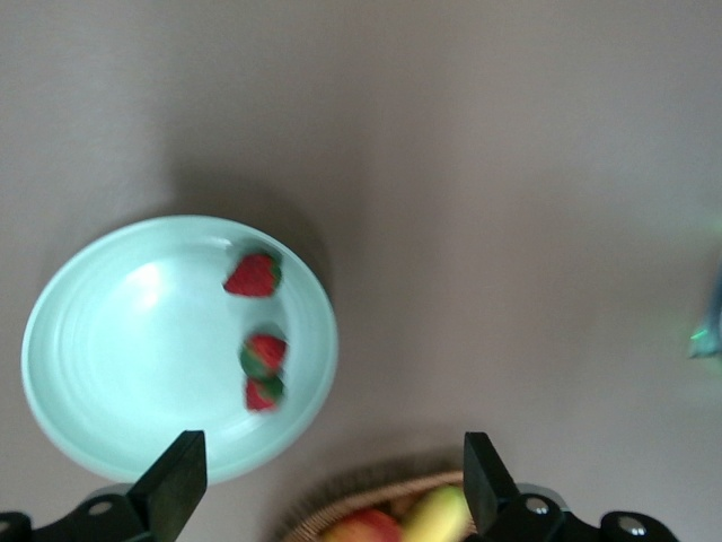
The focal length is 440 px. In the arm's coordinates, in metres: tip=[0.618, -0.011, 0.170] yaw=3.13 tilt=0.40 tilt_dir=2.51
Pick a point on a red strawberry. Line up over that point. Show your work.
Red strawberry: at (256, 276)
Where the gripper would land: (272, 290)
Gap right in the image ≈ -0.012 m
Gap up in the image ≈ 0.021 m
Image right, in the arm's axes = (cos(yaw), sin(yaw)) = (cos(3.13), sin(3.13)) = (-1.000, 0.012)
Image up, in the arm's axes = (-sin(yaw), cos(yaw)) = (-0.012, -1.000)
Move = gap right * image right + gap up * image up = -0.012 * (-1.000, 0.012) + 0.021 * (-0.012, -1.000) = (0.012, -0.021) m
Goal = tip + move = (0.618, -0.011) + (0.012, -0.021) = (0.630, -0.032) m
Length of the move = sqrt(0.012^2 + (-0.021)^2) = 0.024 m
Lined up before moving (within 0.02 m)? 0.024 >= 0.02, so no
